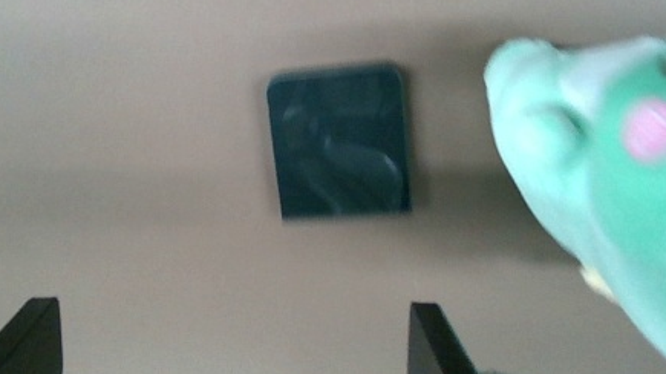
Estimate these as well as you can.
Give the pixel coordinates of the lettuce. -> I can't see the lettuce here.
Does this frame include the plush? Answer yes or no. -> Yes
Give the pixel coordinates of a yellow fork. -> I can't see the yellow fork here.
